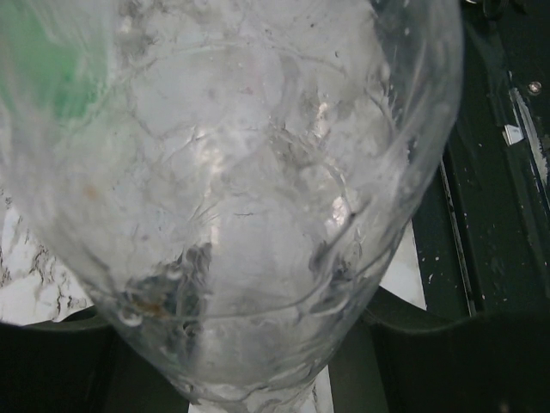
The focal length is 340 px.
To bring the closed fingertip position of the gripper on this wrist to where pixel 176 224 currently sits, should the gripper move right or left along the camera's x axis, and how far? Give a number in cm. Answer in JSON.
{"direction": "left", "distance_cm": 5.6}

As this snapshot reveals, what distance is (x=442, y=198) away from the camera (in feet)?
0.804

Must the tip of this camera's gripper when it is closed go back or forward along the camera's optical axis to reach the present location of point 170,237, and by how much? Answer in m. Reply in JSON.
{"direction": "forward", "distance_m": 0.057}

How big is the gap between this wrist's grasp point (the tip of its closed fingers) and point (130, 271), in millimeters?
103

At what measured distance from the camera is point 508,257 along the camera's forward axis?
229 millimetres

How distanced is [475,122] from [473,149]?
0.023 m

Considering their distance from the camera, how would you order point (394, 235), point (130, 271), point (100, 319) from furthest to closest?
point (394, 235) > point (130, 271) > point (100, 319)

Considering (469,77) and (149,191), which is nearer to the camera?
(149,191)

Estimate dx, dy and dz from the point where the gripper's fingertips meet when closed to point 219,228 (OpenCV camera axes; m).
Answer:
(-0.029, -0.008, 0.057)

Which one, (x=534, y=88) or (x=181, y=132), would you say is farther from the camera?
(x=534, y=88)

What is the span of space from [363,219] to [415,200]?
0.051 m

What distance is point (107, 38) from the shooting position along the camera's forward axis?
10.18 inches

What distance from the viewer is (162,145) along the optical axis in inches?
9.04

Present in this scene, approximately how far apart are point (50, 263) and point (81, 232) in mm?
28

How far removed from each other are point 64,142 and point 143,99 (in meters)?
0.062

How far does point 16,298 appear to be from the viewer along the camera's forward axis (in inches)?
8.30

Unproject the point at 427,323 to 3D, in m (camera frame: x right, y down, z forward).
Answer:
(0.031, 0.023, 0.068)

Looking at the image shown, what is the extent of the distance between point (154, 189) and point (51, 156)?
0.265 feet

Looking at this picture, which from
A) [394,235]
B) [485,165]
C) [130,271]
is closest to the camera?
[130,271]

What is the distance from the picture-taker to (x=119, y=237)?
0.211m

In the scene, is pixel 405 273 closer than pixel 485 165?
Yes

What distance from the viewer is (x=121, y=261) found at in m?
0.207

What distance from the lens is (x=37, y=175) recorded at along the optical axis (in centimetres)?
22.8

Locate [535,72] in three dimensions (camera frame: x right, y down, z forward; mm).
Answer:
(205, -109, 264)

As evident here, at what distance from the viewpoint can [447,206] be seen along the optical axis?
244 millimetres

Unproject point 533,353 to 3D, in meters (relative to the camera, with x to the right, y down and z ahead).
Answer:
(0.024, 0.013, 0.031)
